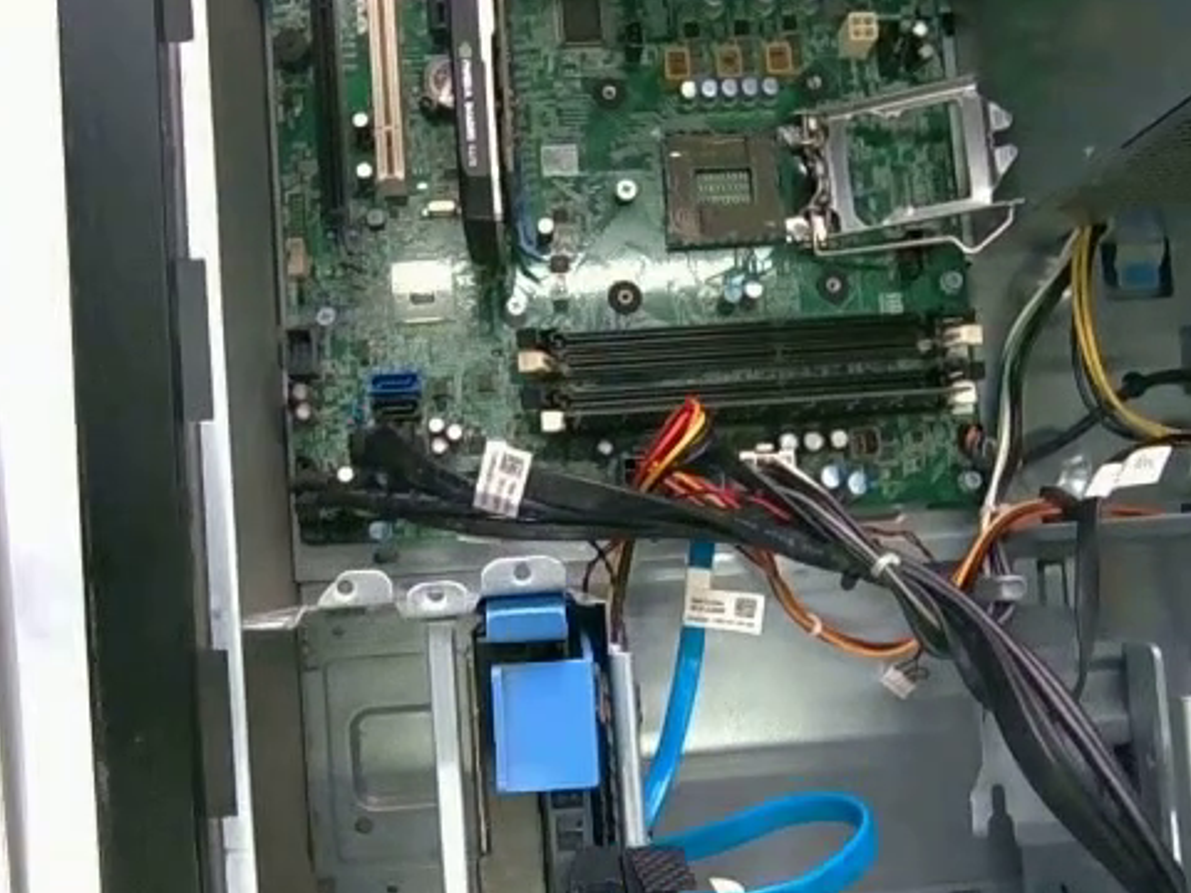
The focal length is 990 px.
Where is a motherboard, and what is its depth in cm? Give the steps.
Pixel: (624, 162)
Edge pixels: (281, 208), (986, 208)
Size in the image = 986 - 281 = 705 px
Actual size ≈ 24.3 cm
Distance from the camera = focal length × actual size / size in the image = 990 × 24.3 / 705 = 34.1 cm
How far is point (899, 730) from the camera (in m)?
0.362
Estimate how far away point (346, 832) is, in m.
0.348
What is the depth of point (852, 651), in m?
0.342
